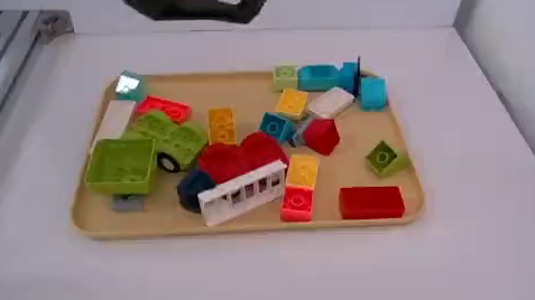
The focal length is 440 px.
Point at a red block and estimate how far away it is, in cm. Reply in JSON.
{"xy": [361, 203], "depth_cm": 46.2}
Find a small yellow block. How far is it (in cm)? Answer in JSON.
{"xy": [294, 100], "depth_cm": 56.7}
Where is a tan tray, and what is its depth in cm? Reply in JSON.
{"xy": [243, 91], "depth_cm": 61.0}
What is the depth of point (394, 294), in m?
0.42
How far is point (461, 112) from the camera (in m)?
0.60
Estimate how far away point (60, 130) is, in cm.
55.3
